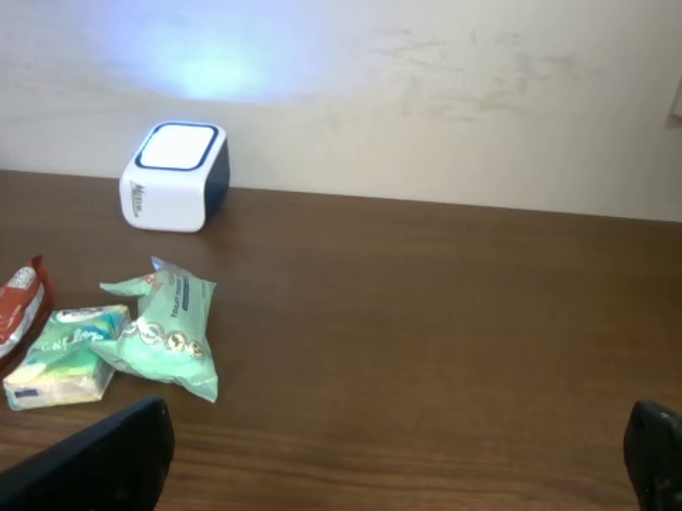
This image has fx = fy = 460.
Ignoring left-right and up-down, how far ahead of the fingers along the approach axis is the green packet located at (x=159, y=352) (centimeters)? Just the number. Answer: 17.0
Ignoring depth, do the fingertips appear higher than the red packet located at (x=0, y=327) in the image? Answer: no
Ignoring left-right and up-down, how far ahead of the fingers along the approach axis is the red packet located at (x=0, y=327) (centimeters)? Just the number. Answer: 19.1
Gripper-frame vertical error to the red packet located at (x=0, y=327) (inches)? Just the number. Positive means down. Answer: 4.1
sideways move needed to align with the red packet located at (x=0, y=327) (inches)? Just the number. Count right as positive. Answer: -10.8
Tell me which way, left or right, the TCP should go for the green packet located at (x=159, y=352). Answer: left
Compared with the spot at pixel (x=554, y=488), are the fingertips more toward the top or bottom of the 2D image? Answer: top
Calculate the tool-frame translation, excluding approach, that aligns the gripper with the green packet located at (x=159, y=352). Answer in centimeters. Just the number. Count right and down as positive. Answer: [-15.4, 11.0]
